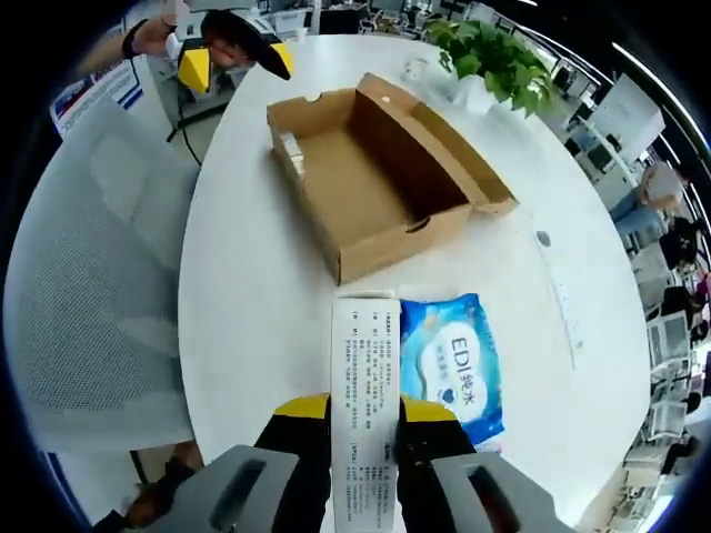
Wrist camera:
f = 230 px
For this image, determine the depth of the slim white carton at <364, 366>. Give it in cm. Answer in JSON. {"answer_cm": 8.8}
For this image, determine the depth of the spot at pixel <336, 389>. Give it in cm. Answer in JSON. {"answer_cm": 8.4}
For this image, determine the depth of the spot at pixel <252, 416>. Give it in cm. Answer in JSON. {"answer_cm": 20.6}
